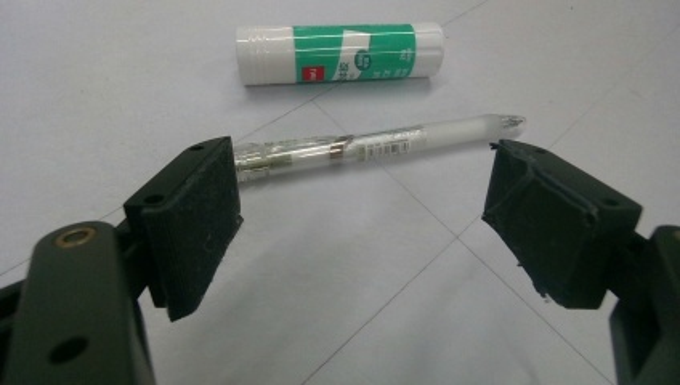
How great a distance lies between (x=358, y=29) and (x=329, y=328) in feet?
0.42

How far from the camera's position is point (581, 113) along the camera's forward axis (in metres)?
0.18

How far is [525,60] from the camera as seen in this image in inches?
7.69

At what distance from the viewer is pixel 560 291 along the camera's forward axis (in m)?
0.08

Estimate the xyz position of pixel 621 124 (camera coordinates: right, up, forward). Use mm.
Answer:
(144, 35, 177)

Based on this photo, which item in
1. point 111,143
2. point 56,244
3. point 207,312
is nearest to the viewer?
point 56,244

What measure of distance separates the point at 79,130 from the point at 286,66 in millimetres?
94

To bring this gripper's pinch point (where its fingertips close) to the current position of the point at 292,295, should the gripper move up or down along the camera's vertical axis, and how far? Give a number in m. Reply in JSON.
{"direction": "down", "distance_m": 0.041}

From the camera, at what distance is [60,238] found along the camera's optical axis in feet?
0.22

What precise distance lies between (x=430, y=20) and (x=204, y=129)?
14.7cm

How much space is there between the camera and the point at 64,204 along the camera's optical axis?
0.13 m

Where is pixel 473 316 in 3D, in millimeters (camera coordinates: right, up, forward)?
(48, -44, 124)

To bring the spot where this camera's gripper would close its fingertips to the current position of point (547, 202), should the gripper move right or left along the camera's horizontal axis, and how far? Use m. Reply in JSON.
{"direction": "right", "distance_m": 0.042}

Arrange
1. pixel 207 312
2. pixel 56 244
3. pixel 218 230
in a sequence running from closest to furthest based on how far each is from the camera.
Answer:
pixel 56 244 → pixel 218 230 → pixel 207 312

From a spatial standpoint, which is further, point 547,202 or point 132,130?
point 132,130

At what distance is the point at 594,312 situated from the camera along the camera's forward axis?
5.03 inches

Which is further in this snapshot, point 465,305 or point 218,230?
point 465,305

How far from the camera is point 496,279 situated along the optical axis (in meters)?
0.13

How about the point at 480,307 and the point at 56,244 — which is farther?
the point at 480,307

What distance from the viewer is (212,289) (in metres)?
0.12

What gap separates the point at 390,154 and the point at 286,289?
7.1 centimetres

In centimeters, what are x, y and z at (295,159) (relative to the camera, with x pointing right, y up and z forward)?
(-1.8, 1.4, 14.2)

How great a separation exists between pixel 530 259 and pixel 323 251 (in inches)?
2.78

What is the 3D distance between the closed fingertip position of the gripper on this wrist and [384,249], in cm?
3.9

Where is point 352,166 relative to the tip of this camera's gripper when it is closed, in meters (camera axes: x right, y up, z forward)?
(0.001, 0.007, 0.044)

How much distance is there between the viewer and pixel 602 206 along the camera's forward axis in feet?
0.22

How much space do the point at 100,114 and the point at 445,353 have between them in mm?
173
